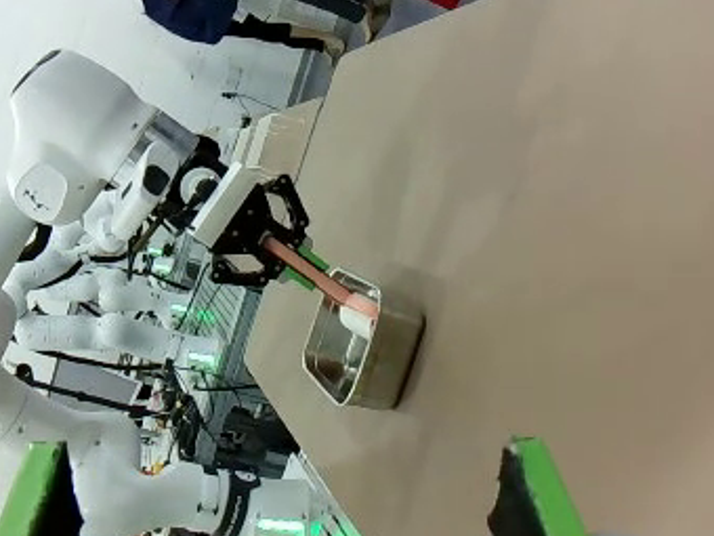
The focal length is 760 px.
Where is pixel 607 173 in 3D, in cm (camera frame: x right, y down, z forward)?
(19.1, -7.1, 55.3)

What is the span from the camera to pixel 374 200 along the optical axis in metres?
0.99

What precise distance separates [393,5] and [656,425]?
413.3 centimetres

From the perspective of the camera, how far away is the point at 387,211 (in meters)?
0.94

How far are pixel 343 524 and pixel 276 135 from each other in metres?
1.48

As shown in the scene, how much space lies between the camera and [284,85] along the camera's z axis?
5163 mm

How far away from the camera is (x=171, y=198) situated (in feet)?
2.22

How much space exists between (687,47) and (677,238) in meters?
0.14

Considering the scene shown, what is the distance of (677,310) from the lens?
0.45m

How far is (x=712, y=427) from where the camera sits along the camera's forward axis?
395mm

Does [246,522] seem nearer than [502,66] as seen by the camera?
No

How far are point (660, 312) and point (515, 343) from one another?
0.16 m

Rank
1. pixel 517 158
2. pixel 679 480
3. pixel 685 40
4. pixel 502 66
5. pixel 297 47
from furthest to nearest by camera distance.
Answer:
1. pixel 297 47
2. pixel 502 66
3. pixel 517 158
4. pixel 685 40
5. pixel 679 480

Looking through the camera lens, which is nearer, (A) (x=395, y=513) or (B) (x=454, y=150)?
(A) (x=395, y=513)

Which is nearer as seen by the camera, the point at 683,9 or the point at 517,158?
the point at 683,9

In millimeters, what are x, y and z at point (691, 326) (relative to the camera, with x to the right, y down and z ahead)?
(205, 36, 434)

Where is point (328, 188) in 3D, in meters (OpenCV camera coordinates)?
(-0.044, -0.126, 1.191)

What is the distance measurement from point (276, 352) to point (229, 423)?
4.195 feet

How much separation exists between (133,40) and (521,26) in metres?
4.34

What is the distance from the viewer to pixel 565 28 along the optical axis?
2.174 ft

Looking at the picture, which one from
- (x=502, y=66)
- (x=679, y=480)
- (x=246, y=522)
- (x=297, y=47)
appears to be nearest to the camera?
(x=679, y=480)

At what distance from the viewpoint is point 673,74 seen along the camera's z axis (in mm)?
508

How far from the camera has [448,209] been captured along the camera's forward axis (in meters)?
0.79
